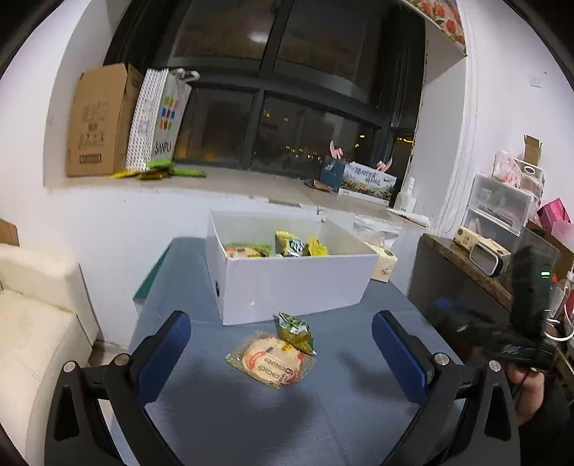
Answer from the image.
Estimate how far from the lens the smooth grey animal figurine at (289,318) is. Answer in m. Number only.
smooth grey animal figurine not visible

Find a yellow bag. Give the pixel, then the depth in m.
(318,247), 0.44 m

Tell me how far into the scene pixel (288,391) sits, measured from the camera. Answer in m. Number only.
0.23

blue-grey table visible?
yes

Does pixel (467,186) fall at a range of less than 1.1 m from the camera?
yes

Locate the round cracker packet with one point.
(271,362)

